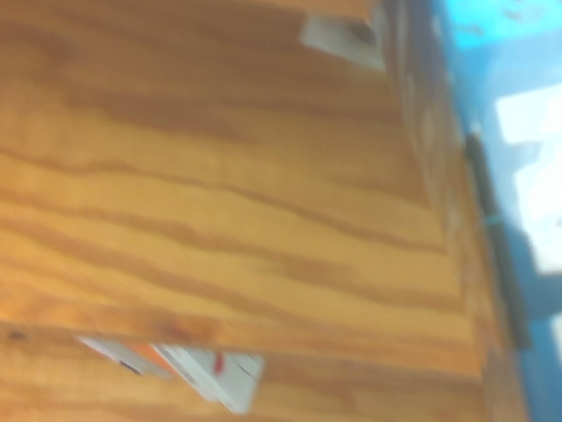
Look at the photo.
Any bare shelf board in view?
yes
